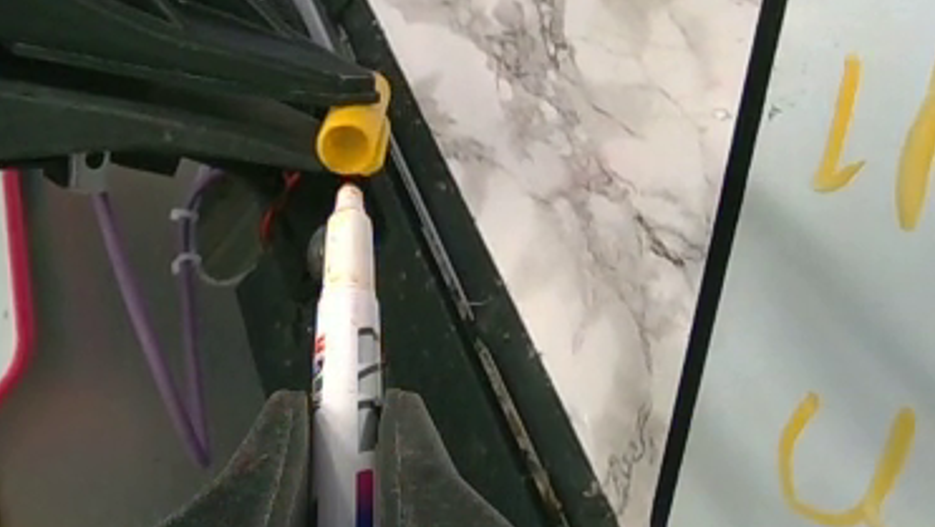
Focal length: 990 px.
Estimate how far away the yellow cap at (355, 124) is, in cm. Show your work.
Actual size ≈ 1.4 cm
Endpoints: (321, 124), (389, 124)
Size in the image = 389 - 321 = 68 px
Distance from the camera = focal length * actual size / size in the image = 990 * 1.4 / 68 = 20.4 cm
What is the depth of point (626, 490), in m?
0.362
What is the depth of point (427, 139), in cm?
48.3
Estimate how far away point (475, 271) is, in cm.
44.4
